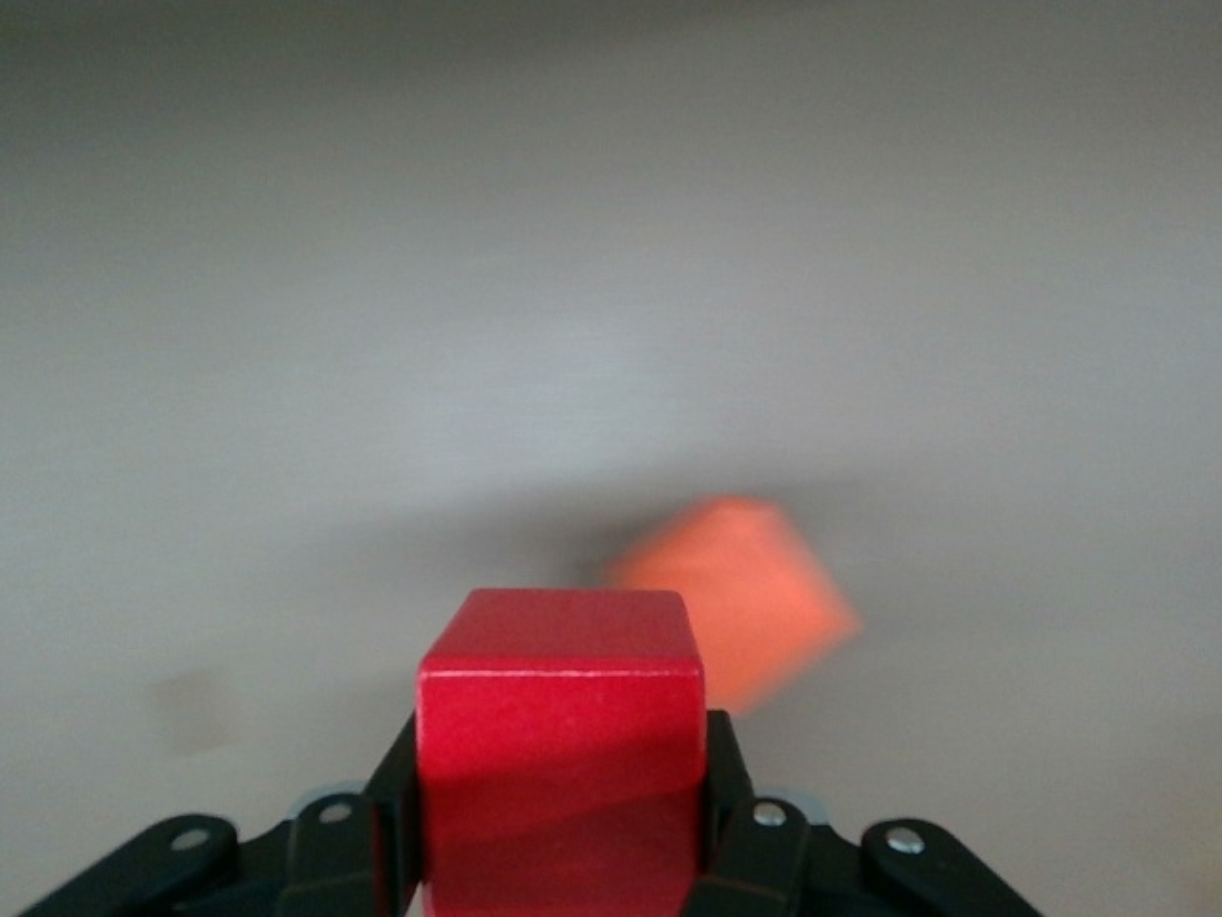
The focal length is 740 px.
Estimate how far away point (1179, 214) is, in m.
0.28
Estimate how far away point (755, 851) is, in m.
0.10
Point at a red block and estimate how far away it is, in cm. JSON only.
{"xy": [558, 696], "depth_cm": 12.8}
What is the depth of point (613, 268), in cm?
27.1
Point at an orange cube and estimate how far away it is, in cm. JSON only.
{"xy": [766, 610], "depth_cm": 22.7}
